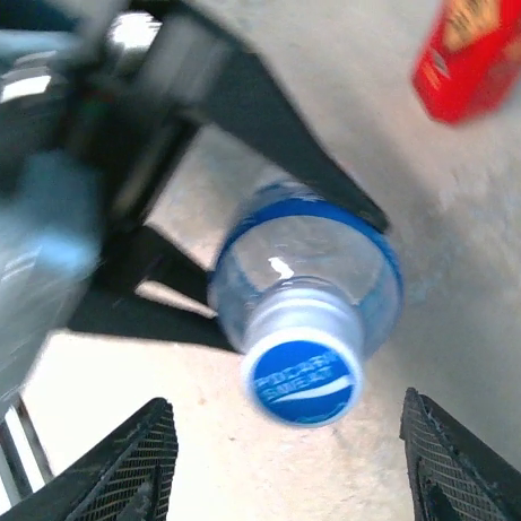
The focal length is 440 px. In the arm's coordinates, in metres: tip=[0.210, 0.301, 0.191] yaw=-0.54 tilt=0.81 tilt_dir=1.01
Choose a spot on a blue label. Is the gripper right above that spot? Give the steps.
Blue label: pixel (305, 383)
Where the gripper would land: (287, 419)
Error right in the image ≈ 0.004 m
Error up in the image ≈ 0.008 m
Image right, in the arm's axes = (cos(yaw), sin(yaw)) = (cos(-0.54), sin(-0.54)) = (0.858, -0.514)
Image up, in the arm's axes = (-sin(yaw), cos(yaw)) = (0.514, 0.858)
Move = error right * image right + error up * image up = 0.004 * (0.858, -0.514) + 0.008 * (0.514, 0.858) = (0.008, 0.005) m
New position = tip + move = (0.210, 0.301) + (0.008, 0.005) = (0.218, 0.306) m
Length of the move = sqrt(0.008^2 + 0.005^2) = 0.009 m
Lined up (within 0.02 m)? 0.009 < 0.02, so yes
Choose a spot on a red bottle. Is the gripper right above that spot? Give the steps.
Red bottle: pixel (480, 45)
Where the gripper would land: (287, 419)
Error right in the image ≈ 0.117 m
Error up in the image ≈ 0.211 m
Image right, in the arm's axes = (cos(yaw), sin(yaw)) = (cos(-0.54), sin(-0.54)) = (0.858, -0.514)
Image up, in the arm's axes = (-sin(yaw), cos(yaw)) = (0.514, 0.858)
Move = error right * image right + error up * image up = 0.117 * (0.858, -0.514) + 0.211 * (0.514, 0.858) = (0.209, 0.121) m
New position = tip + move = (0.210, 0.301) + (0.209, 0.121) = (0.419, 0.422) m
Length of the move = sqrt(0.209^2 + 0.121^2) = 0.241 m
Lined up (within 0.02 m)? 0.241 >= 0.02, so no
